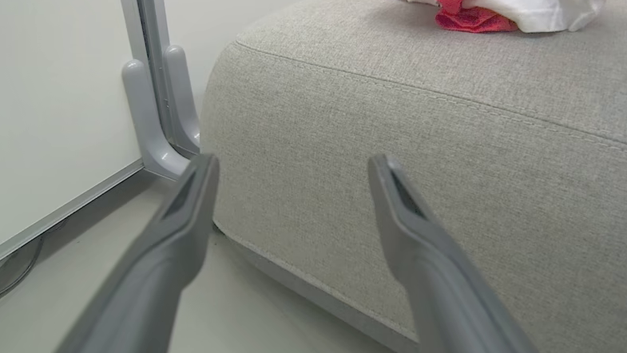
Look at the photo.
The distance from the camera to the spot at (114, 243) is 59.5 centimeters.
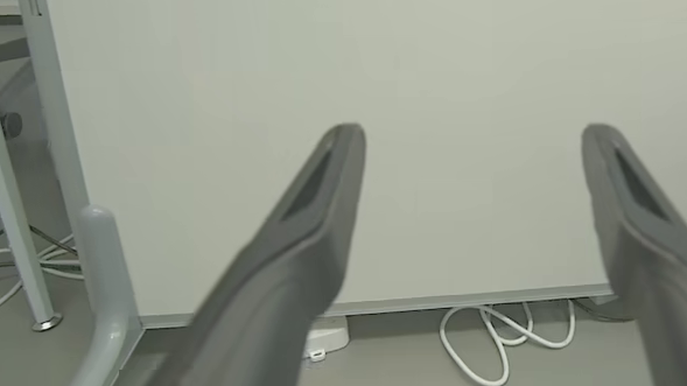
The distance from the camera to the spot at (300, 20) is 64.1 centimeters.
